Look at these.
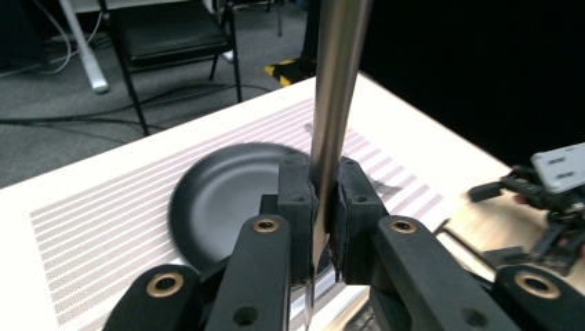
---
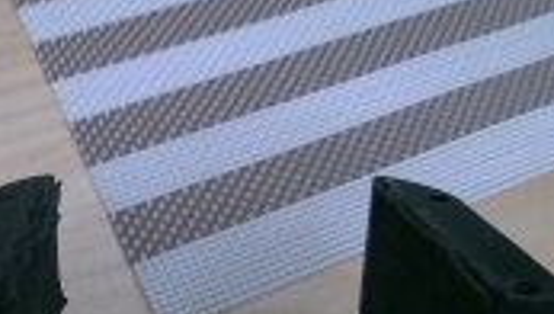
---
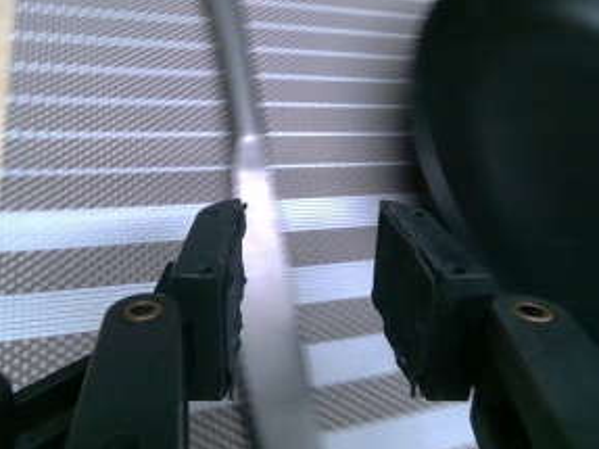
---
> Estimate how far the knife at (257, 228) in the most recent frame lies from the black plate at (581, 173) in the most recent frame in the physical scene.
I get 0.13 m.
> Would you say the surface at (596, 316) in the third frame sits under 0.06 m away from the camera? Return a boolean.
False
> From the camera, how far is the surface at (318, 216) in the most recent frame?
0.14 m, roughly.
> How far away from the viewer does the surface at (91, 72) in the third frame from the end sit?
Roughly 1.52 m from the viewpoint.
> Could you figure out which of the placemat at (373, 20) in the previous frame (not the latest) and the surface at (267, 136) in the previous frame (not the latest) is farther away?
I think the placemat at (373, 20) in the previous frame (not the latest).
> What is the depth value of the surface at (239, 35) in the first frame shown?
The surface at (239, 35) in the first frame shown sits about 2.05 m away.
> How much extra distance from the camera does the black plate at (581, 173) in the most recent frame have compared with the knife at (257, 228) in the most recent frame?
That's about 0.05 m.
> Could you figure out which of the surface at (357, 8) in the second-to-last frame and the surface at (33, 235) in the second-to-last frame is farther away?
The more distant is the surface at (357, 8) in the second-to-last frame.
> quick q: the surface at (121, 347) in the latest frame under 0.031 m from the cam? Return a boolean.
False
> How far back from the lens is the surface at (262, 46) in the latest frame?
0.17 m, roughly.
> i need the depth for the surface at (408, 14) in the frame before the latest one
Somewhere near 0.18 m.
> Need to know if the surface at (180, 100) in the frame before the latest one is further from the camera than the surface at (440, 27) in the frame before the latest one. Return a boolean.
False
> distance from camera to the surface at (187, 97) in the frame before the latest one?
I'd say 0.15 m.
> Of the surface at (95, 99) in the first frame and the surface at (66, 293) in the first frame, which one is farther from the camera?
The surface at (95, 99) in the first frame is deeper.
